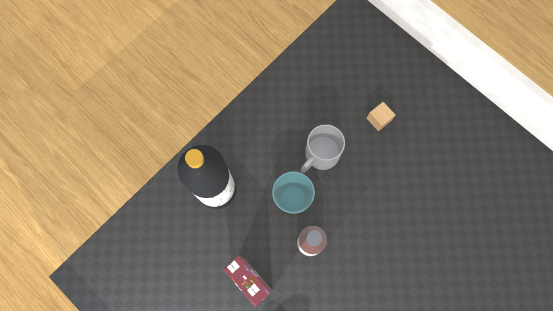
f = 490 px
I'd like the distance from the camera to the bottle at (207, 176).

About 86.3 cm.

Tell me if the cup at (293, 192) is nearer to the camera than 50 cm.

No.

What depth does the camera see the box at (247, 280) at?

About 89.4 cm.

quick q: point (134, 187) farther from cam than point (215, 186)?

Yes.

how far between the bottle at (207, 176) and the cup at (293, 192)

About 30.4 cm.

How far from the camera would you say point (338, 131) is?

About 106.2 cm.

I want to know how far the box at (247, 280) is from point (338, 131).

About 37.9 cm.

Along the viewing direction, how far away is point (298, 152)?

About 114.4 cm.

